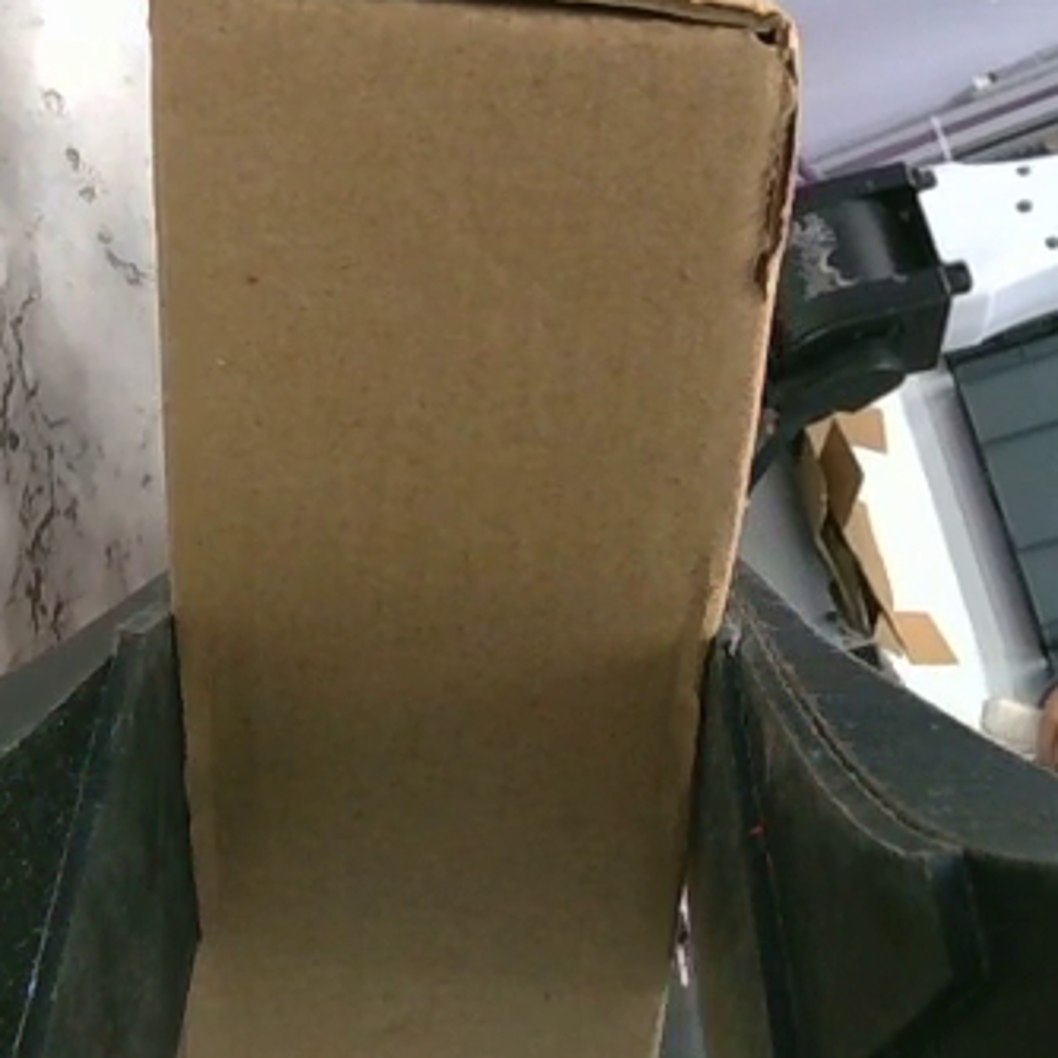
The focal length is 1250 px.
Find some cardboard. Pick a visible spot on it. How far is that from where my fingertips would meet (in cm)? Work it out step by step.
Where the fingertips would meet: at (452, 567), depth ~ 14.9 cm
Cardboard: at (476, 172), depth ~ 9.5 cm
Ahead = object depth - fingertip depth = 9.5 - 14.9 = -5.4 cm
Right of the fingertips ~ 0.4 cm
Down from the fingertips ~ -3.7 cm
Straight-line distance = sqrt(ahead**2 + right**2 + down**2) = sqrt((-5.4)**2 + 0.4**2 + (-3.7)**2) = 6.6 cm
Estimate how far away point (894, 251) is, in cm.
48.7
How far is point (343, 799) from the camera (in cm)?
11.7
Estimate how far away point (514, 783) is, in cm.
11.6
